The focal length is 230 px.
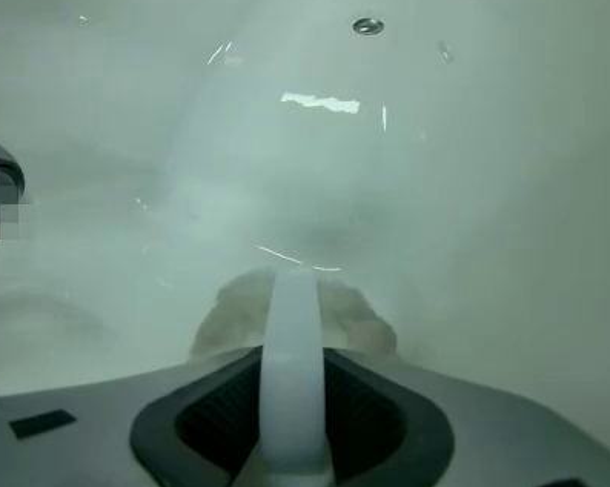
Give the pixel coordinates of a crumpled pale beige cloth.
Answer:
(231, 318)

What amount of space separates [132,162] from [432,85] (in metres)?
0.583

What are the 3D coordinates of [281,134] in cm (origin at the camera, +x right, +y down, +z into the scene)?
(-4.0, -18.8, 37.6)

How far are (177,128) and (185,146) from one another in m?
0.060

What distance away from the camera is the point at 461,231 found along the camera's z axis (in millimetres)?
290

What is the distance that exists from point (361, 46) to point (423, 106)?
187mm

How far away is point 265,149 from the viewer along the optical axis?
380mm

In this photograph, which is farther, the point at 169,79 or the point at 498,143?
the point at 169,79

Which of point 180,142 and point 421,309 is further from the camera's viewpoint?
point 180,142

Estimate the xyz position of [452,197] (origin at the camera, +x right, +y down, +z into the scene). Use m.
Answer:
(0.211, -0.065, 0.298)

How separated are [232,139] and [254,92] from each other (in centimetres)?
11.1

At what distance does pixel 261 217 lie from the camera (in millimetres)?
362

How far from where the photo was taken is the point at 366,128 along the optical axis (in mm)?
337

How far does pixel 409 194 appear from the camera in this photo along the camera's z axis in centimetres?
31.0

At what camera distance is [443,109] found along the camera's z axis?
0.313 metres

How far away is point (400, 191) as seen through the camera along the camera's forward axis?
0.312 metres

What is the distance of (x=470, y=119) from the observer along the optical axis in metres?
0.302

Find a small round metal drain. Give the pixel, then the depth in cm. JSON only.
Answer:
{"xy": [366, 25], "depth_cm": 36.9}

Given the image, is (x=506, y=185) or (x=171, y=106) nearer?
(x=506, y=185)
